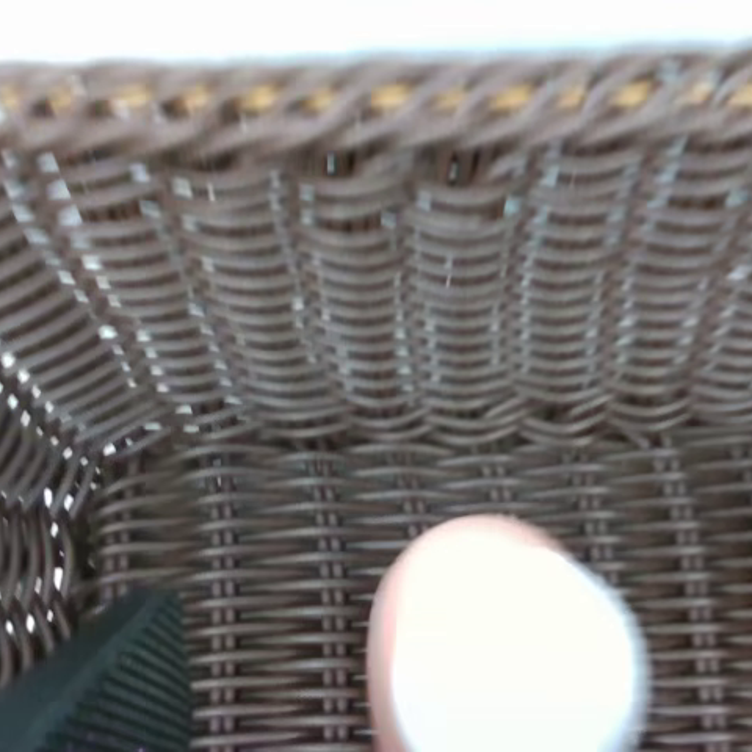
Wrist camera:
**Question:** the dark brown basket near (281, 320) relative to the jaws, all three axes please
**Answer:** Left: 1.5 inches, up: 0.5 inches, forward: 3.1 inches

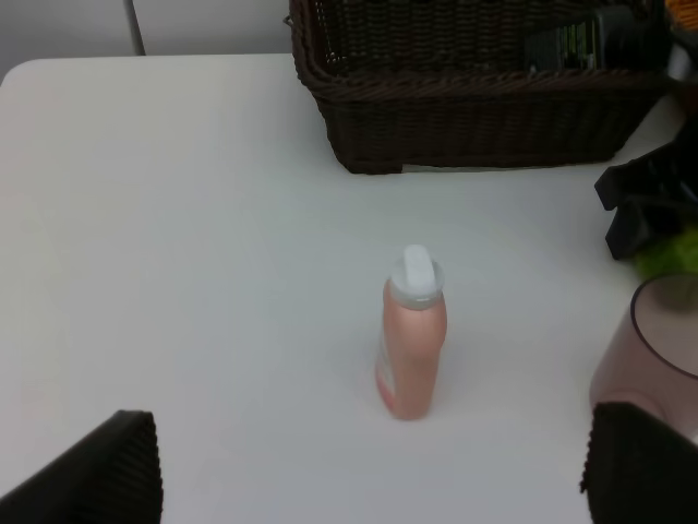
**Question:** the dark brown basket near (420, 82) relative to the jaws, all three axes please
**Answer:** Right: 1.7 inches, up: 0.6 inches, forward: 14.2 inches

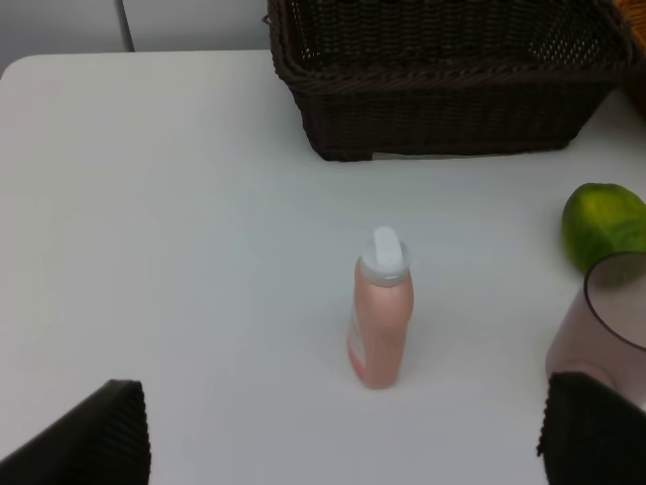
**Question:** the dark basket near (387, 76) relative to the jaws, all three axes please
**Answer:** Right: 1.6 inches, up: 0.5 inches, forward: 14.2 inches

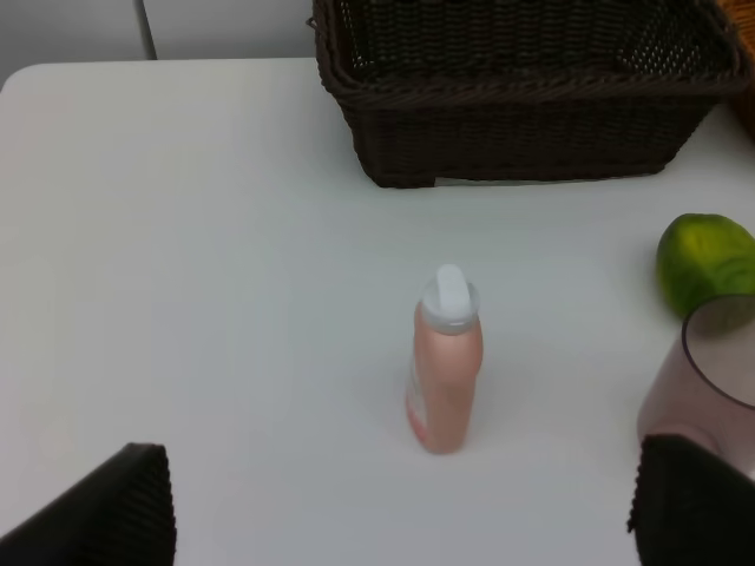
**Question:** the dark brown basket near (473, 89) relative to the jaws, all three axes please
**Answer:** Right: 2.2 inches, up: 0.5 inches, forward: 14.3 inches

